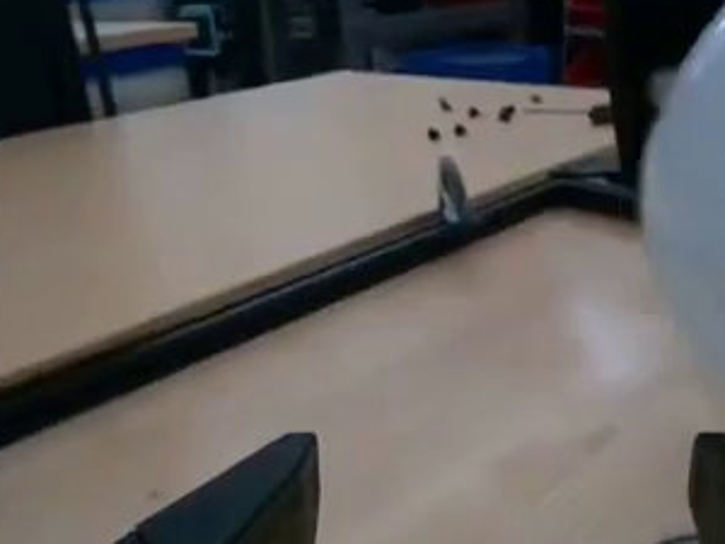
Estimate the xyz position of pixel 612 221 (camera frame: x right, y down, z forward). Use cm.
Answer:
(20.4, -4.1, 62.6)

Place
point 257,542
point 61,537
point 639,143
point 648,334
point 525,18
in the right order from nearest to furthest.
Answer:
point 257,542 < point 639,143 < point 61,537 < point 648,334 < point 525,18

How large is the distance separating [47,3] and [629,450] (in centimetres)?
113.5

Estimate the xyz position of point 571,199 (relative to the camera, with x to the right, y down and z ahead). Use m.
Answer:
(0.178, -0.061, 0.656)

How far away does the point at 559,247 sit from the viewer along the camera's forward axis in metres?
0.580

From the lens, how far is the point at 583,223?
0.631 m

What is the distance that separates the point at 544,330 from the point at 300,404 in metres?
0.153

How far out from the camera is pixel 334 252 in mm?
585

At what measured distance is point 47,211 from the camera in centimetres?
75.9

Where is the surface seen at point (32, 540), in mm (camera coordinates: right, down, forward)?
(-130, 107, 315)

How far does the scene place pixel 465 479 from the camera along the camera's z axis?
0.323 m

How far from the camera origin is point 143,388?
0.429m

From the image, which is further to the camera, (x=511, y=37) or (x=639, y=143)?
(x=511, y=37)

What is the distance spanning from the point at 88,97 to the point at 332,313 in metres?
0.911

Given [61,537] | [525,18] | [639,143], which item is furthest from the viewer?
[525,18]

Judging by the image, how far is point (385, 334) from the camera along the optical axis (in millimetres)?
465

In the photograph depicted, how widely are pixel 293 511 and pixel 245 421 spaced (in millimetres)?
303

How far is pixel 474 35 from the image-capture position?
341.5 centimetres

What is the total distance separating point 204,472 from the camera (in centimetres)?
34.9

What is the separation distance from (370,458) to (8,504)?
15.5 cm

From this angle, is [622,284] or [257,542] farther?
[622,284]

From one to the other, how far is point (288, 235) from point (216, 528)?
0.559 meters
